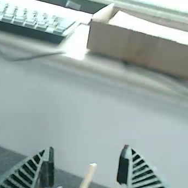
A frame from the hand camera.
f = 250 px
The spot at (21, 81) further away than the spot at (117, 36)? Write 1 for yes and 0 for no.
1
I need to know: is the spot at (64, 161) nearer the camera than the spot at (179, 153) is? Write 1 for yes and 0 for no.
0
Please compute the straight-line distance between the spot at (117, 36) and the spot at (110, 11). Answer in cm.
12.1
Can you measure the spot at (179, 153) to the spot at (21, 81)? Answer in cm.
31.3
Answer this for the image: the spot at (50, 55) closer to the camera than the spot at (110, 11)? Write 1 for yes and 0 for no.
1
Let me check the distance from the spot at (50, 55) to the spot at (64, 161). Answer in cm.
24.0
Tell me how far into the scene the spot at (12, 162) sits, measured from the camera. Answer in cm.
52.4
